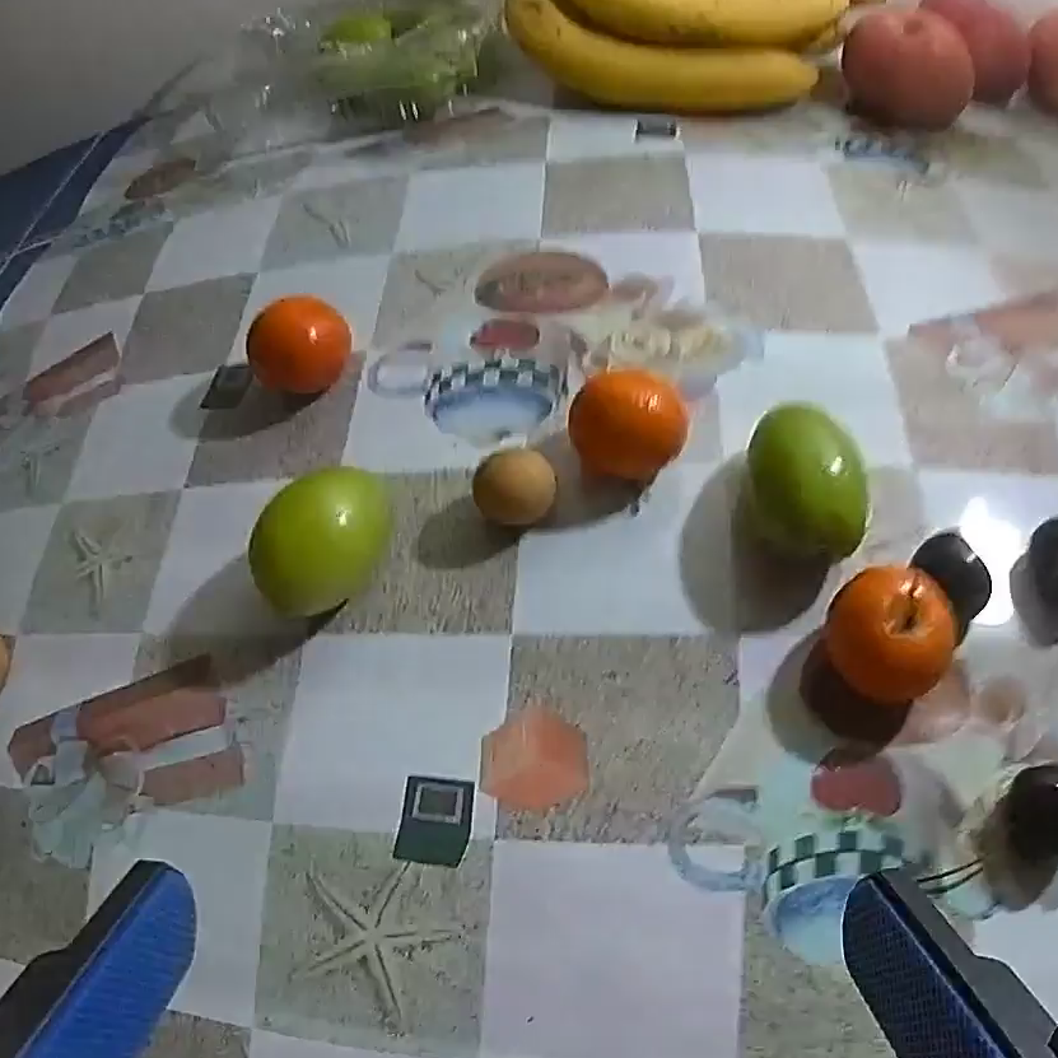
<question>How wide does the hand have to open to take the large green fruit at (318, 539)?</question>
<answer>4.7 centimetres.</answer>
<question>The large green fruit at (318, 539) is how far from the camera?</question>
<answer>21.6 centimetres.</answer>
